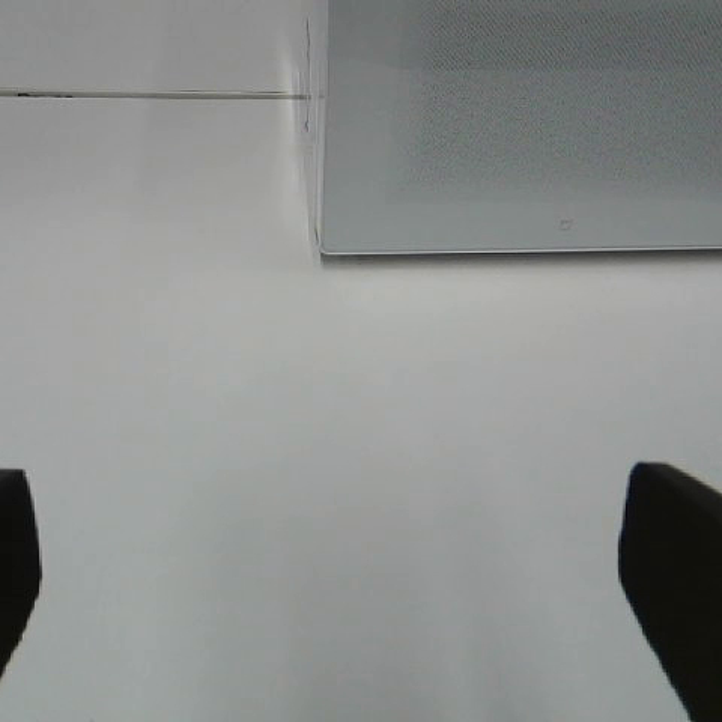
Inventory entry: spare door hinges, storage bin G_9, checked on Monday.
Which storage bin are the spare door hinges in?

The spare door hinges are in storage bin G_9.

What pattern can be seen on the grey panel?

It has a fine mesh of tiny dots.

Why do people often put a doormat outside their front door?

They use it so that people can wipe dirt off their shoes before coming in.

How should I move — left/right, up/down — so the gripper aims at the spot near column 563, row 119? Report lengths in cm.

right by 13.9 centimetres; up by 3.2 centimetres

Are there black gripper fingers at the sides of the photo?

Yes, a black finger shows at each side.

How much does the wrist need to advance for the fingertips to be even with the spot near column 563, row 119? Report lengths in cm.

roughly 34.8 centimetres

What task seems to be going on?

The gripper seems to be open and near a grey-fronted object, but the exact task isn't clear.

